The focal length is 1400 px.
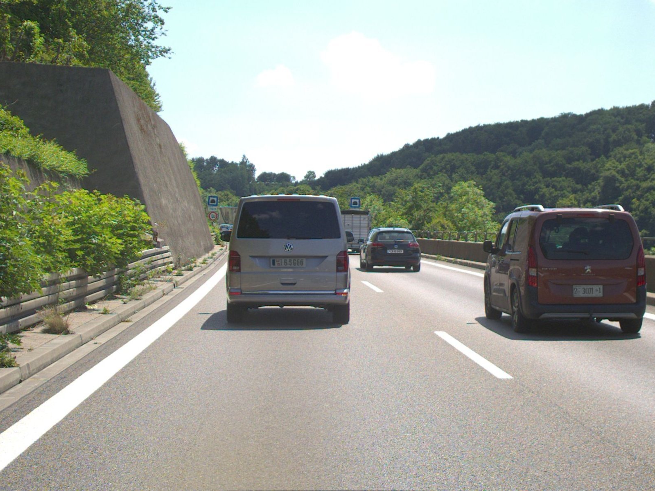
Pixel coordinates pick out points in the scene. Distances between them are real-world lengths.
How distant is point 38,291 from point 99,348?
1724 millimetres

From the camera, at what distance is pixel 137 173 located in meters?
39.5

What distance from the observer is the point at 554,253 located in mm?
18743

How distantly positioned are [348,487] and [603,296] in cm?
1121

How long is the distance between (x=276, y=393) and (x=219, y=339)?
18.7 feet

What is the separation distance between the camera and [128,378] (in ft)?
45.0

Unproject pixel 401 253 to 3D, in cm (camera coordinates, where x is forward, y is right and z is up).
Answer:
(4505, 238, -24)

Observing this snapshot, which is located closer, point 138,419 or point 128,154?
point 138,419

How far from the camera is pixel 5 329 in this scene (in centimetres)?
1542

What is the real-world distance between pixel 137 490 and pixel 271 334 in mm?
11405

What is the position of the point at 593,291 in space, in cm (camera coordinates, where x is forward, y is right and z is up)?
(1877, 356, -62)

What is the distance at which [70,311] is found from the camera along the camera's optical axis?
19.7m

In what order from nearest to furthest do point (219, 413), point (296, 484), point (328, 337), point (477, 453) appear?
point (296, 484) → point (477, 453) → point (219, 413) → point (328, 337)

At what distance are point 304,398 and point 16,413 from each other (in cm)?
254

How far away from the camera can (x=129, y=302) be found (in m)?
24.2

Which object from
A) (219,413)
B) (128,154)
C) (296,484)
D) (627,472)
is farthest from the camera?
(128,154)

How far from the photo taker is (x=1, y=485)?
8256 mm

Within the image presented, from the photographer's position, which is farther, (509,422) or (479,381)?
(479,381)

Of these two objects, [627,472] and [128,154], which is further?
[128,154]

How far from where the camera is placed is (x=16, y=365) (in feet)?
43.9

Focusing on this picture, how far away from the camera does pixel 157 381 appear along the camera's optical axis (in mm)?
13412

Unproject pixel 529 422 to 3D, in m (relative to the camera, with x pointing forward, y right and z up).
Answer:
(10.99, 1.58, -1.38)

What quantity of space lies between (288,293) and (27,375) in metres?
7.14
